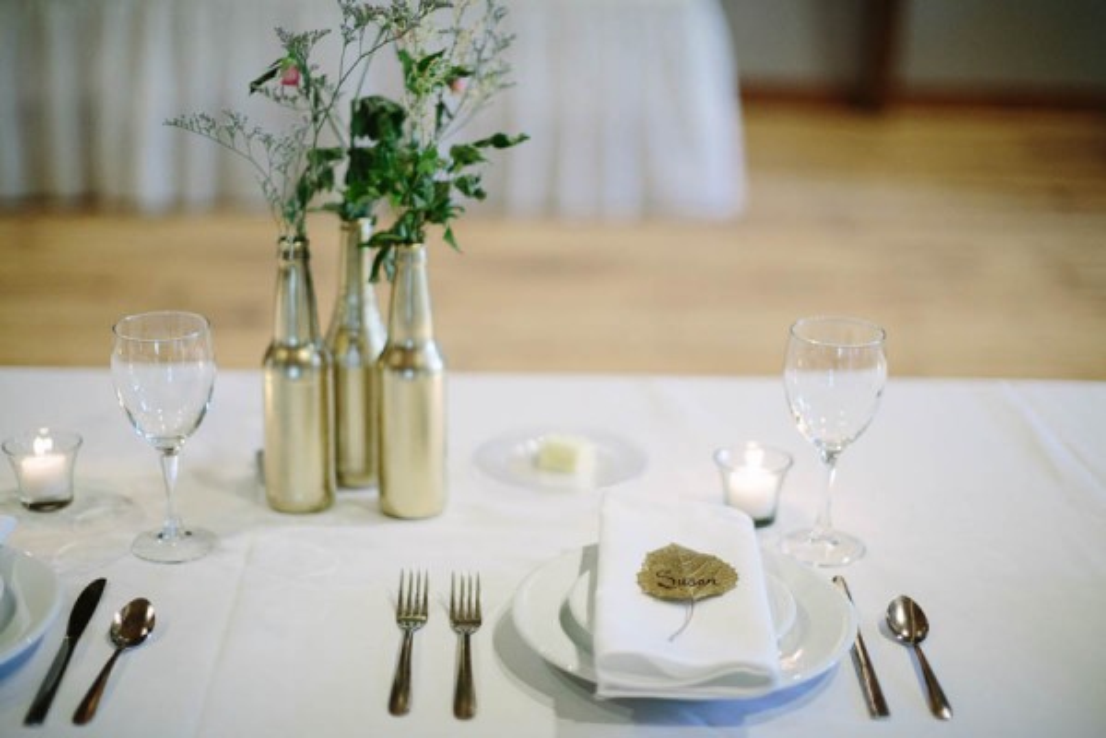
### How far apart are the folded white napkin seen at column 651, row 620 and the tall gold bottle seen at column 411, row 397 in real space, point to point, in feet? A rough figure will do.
In the real scene, the folded white napkin seen at column 651, row 620 and the tall gold bottle seen at column 411, row 397 are separated by 1 foot, point to point.

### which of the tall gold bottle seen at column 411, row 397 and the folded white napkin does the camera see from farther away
From the camera's viewpoint, the farther of the tall gold bottle seen at column 411, row 397 and the folded white napkin is the tall gold bottle.

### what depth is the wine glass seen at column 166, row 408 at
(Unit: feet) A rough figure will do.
Measured from the camera, the wine glass seen at column 166, row 408 is 5 feet away.

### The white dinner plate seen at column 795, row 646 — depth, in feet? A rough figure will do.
In this image, the depth of the white dinner plate seen at column 795, row 646 is roughly 5 feet.

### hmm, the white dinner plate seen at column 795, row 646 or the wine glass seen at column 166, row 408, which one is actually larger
Comparing the white dinner plate seen at column 795, row 646 with the wine glass seen at column 166, row 408 by longest dimension, the larger is the white dinner plate.

